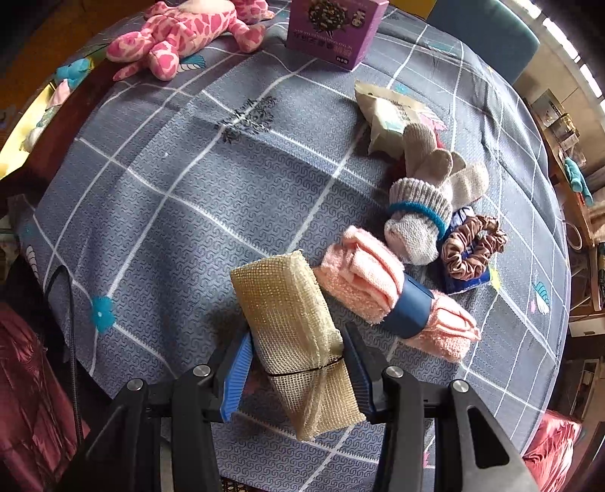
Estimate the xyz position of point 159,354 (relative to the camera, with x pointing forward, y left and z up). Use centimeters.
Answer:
(13.1, 9.5, -6.2)

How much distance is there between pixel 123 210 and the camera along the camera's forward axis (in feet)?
0.470

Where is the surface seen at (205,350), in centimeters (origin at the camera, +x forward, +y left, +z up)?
(13.6, 6.0, -5.6)

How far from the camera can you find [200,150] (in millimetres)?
165

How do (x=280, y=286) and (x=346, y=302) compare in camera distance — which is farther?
(x=346, y=302)

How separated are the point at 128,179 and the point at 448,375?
31.5 centimetres

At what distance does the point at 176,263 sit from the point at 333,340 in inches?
4.50

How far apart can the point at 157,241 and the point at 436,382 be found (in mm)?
246

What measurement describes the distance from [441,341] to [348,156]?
0.549 ft

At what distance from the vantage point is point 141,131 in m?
0.164

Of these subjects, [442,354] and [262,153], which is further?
[262,153]

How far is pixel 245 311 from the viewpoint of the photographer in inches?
4.05

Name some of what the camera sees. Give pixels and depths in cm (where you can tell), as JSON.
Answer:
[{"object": "purple carton", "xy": [333, 27]}, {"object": "rolled beige mesh cloth", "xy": [291, 322]}, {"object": "knitted glove", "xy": [420, 211], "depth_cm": 13.6}, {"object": "blue band", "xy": [408, 306]}, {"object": "brown scrunchie", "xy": [472, 249], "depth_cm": 14.9}, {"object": "grey checked tablecloth", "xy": [188, 189], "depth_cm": 15.6}]

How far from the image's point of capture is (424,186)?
138 millimetres

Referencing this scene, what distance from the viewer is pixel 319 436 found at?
0.135m

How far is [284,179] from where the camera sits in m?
0.172

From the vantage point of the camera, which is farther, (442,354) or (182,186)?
(182,186)

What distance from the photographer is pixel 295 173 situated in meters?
0.173
